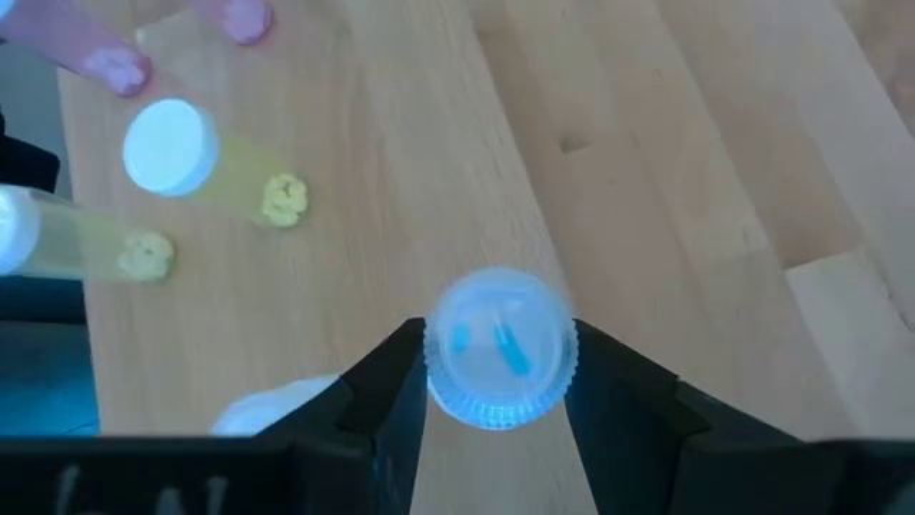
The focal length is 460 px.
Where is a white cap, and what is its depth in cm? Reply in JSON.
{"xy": [173, 138], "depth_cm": 12.9}
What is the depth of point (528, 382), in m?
0.087
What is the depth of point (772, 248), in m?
0.275
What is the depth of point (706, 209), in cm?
28.7
